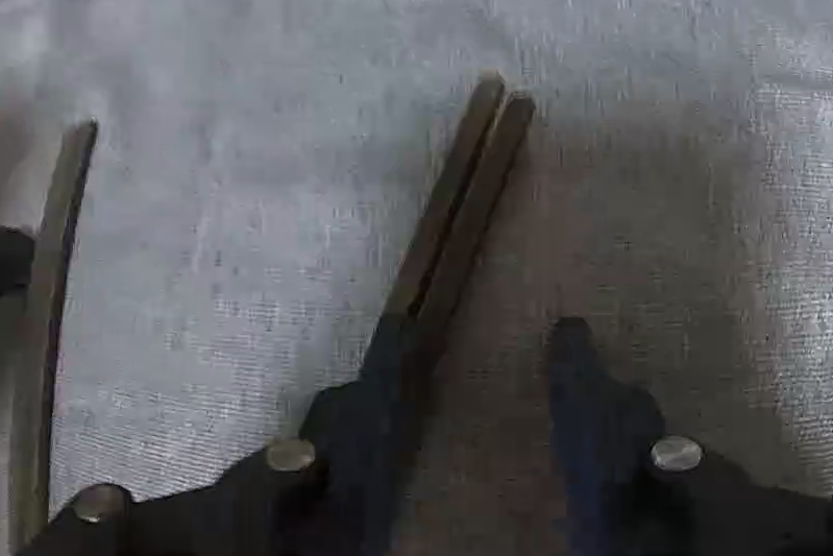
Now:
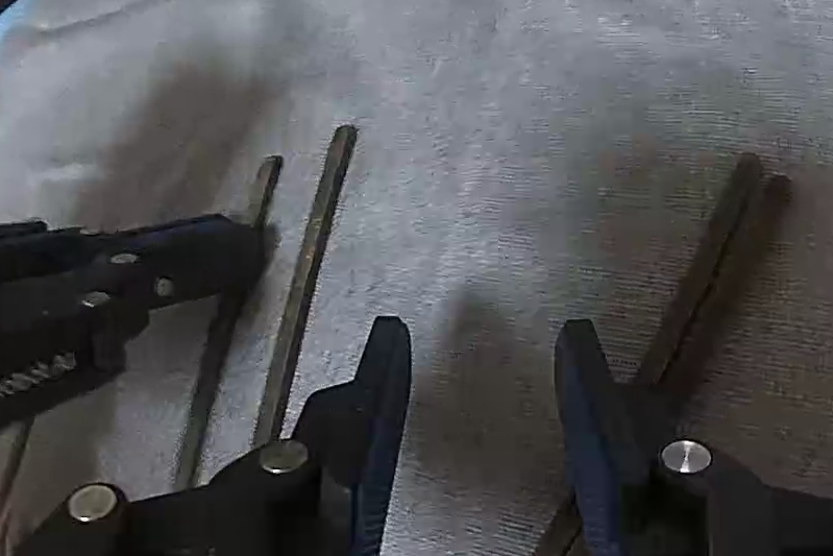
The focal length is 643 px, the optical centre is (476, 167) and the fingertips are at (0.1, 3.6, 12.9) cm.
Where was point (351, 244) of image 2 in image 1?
[119, 227]
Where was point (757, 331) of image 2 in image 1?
[515, 248]
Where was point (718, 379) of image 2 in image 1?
[478, 302]
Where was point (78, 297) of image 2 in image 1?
out of view
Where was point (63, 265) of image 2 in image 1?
out of view
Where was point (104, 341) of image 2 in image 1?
out of view
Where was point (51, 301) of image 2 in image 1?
out of view
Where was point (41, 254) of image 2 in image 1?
out of view
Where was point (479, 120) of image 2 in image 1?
[234, 92]
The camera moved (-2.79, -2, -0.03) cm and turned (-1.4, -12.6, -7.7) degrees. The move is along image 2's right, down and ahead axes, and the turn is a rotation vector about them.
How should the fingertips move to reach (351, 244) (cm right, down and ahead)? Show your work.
In image 1: (119, 227)
Lens distortion: significant, but it mostly cancels in the depth
With the camera's turn undone = (119, 227) rotated by (1.4, 12.6, 7.7) degrees = (283, 172)
Disparity in y = 172 - 244 = -72 px
Pixels from centre = 172 - 167 = 5 px
Depth = (focal length × move down - pixels from centre × move ahead) / disparity = (643 × (-2) - 5 × (-0.03)) / (-72) = (-1286 - (-0.15)) / (-72) = -1285.85 / (-72) = 17.9 cm
Right of the camera = (x - centre x) × depth / focal length = (351 - 476) × 17.9 / 643 = -3.5 cm
Down from the camera = (y - centre y) × depth / focal length = (244 - 167) × 17.9 / 643 = 2.1 cm
From the fingertips = (right, down, depth) - fingertips = (-3.5, 2.1, 17.9) - (0.1, 3.6, 12.9) = (-3.6, -1.5, 5.0) cm
Would closing now pinch that exact spot? no
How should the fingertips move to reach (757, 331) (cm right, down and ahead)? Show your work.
In image 1: (515, 248)
Lens distortion: too large to triangulate
Estimated depth ≈ 13.4 cm
Right of the camera ≈ 6.4 cm
Down from the camera ≈ 3.7 cm
From the fingertips = (right, down, depth) - fingertips = (6.4, 3.7, 13.4) - (0.1, 3.6, 12.9) = (6.3, 0.1, 0.5) cm
Would closing now pinch that exact spot? no
